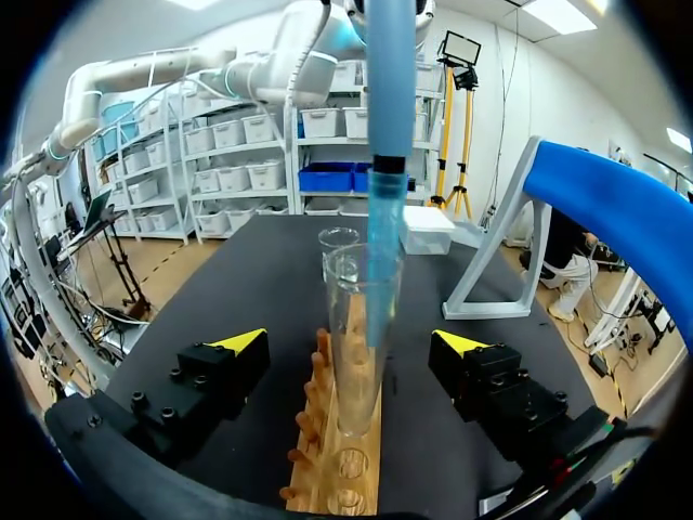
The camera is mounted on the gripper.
Question: What is the direct line distance between point [479, 312] and point [302, 293], in feet? A rough figure will do.
Answer: I'd say 1 ft.

Question: What's the distance from my viewpoint to point [479, 312], in feet? A rough figure will do.
Answer: It's 1 ft away.

Question: Give me the depth of point [192, 183]. Measure in feet. A rough figure will do.
Answer: 7 ft.

Question: Tell me the distance from the viewpoint to point [170, 177]. Measure in feet. A rough figure will do.
Answer: Depth: 6 ft.

Question: Would you say point [250, 199] sits under 10 ft away from the camera?
Answer: yes

Question: I need to know which is nearer the camera, point [302, 293] or point [227, 430].
Answer: Closer: point [227, 430]

Question: Please determine how far apart point [250, 199] and point [227, 430] are. Measure in feet. A rough figure will do.
Answer: I get 8 ft.

Question: Checking: how far is point [482, 154] from point [170, 177], in feet? A rough figure will do.
Answer: roughly 11 ft

